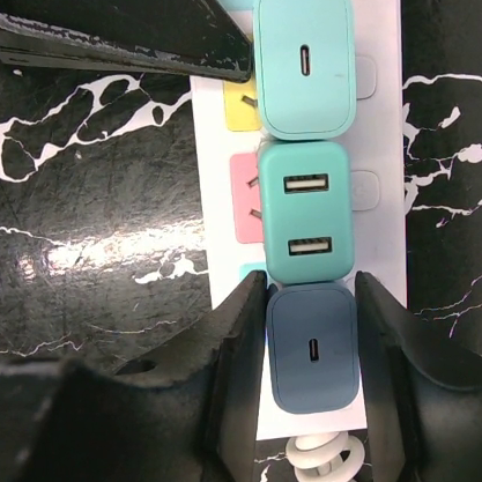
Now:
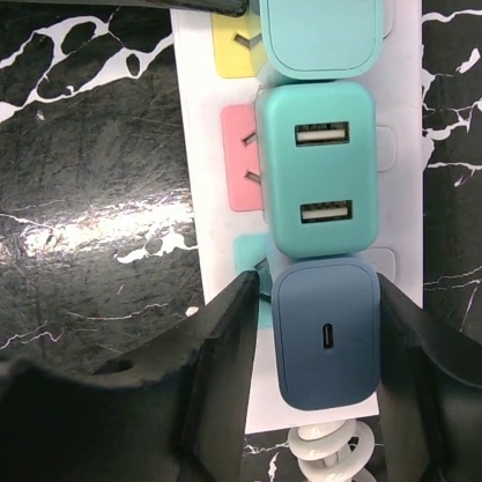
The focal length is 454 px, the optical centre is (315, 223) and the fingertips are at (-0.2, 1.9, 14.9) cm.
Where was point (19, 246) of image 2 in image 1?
[52, 265]
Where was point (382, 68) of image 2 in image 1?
[368, 123]
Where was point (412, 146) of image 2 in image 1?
[394, 190]
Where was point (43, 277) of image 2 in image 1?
[70, 293]
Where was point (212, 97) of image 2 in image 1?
[222, 146]
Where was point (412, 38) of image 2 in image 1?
[393, 99]
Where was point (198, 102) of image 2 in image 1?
[210, 149]
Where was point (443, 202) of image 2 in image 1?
[425, 241]
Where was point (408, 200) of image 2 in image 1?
[392, 237]
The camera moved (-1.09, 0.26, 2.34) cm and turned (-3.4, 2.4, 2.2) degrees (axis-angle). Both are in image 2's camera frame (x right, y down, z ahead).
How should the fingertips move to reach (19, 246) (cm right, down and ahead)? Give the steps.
In image 1: (52, 265)
Lens distortion: small
Corrected for the turn = (52, 265) rotated by (3.4, -2.4, -2.2) degrees = (29, 249)
Parallax in x = 29 - 19 = 10 px
Pixels from centre = 29 - 315 = -286 px
Depth = (focal length * move right - pixels from centre * move ahead) / parallax = (454 * (-1.09) - (-286) * 2.34) / 10 = (-494.86 - (-669.24)) / 10 = 174.38 / 10 = 17.4 cm
Right of the camera ~ -11.5 cm
Down from the camera ~ 0.9 cm
Offset = (right, down, depth) - fingertips = (-11.5, 0.9, 17.4) - (-0.2, 1.9, 14.9) = (-11.3, -1.0, 2.5) cm
Would closing now pinch that exact spot? no
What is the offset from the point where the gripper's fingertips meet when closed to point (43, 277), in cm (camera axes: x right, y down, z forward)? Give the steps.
In image 1: (70, 293)
Lens distortion: small
Corrected for the turn = (70, 293) rotated by (3.4, -2.4, -2.2) degrees = (49, 277)
Parallax in x = 49 - 43 = 6 px, too small to triangulate
Depth ~ 17.3 cm
Right of the camera = (x - centre x) * depth / focal length = (43 - 315) * 17.3 / 454 = -10.4 cm
Down from the camera = (y - centre y) * depth / focal length = (277 - 223) * 17.3 / 454 = 2.1 cm
Offset = (right, down, depth) - fingertips = (-10.4, 2.1, 17.3) - (-0.2, 1.9, 14.9) = (-10.2, 0.2, 2.4) cm
Would closing now pinch that exact spot? no
